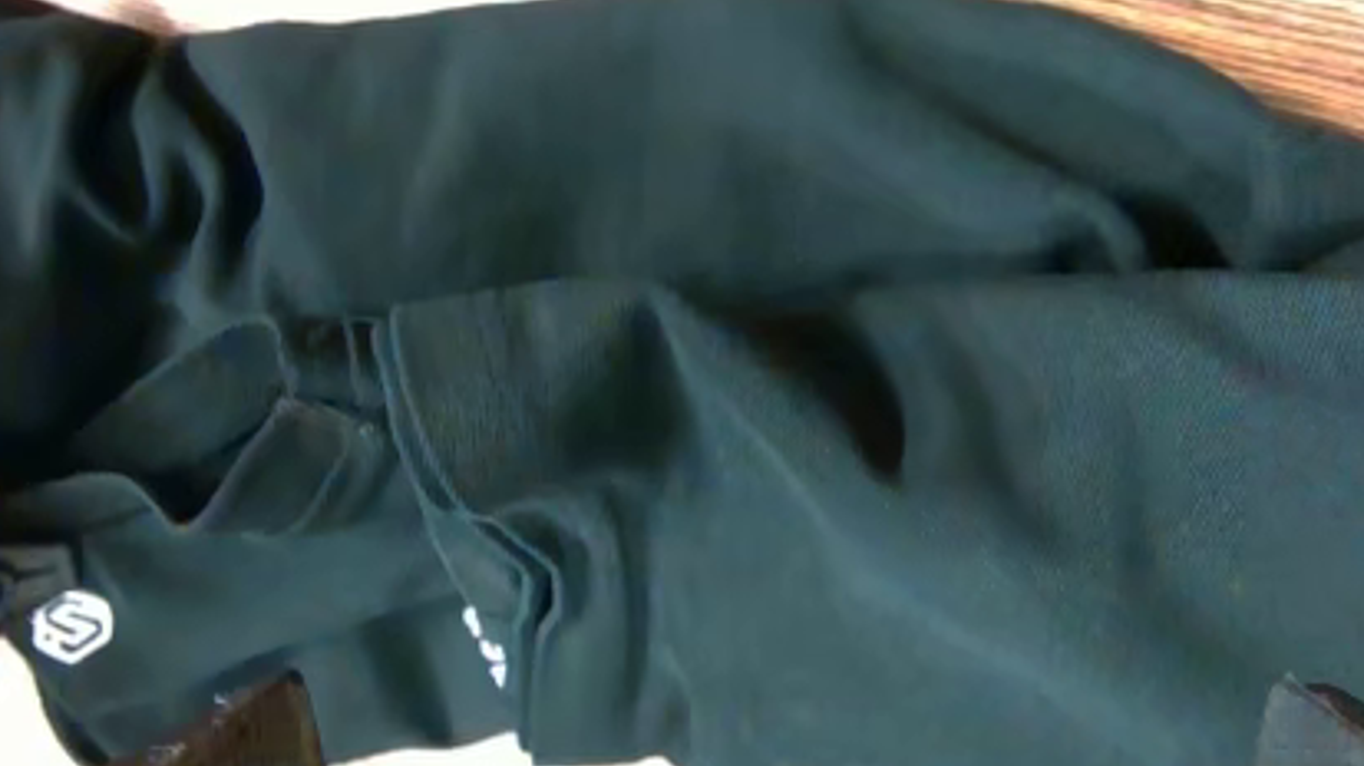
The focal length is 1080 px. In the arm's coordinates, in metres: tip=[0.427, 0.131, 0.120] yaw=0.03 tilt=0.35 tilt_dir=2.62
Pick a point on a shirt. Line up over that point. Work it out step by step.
Shirt: pixel (857, 411)
Spot straight below the gripper: (989, 390)
Gap right in the picture: about -0.024 m
Gap up in the picture: about -0.005 m
Picture right, in the arm's axes = (cos(yaw), sin(yaw)) = (cos(0.03), sin(0.03)) = (1.000, 0.030)
Picture up, in the arm's axes = (-sin(yaw), cos(yaw)) = (-0.030, 1.000)
Move = gap right * picture right + gap up * picture up = -0.024 * (1.000, 0.030) + (-0.005) * (-0.030, 1.000) = (-0.024, -0.006) m
New position = tip + move = (0.427, 0.131) + (-0.024, -0.006) = (0.403, 0.125) m
Length of the move = sqrt((-0.024)^2 + (-0.006)^2) = 0.025 m
Already lined up (within 0.02 m)? 0.025 >= 0.02, so no
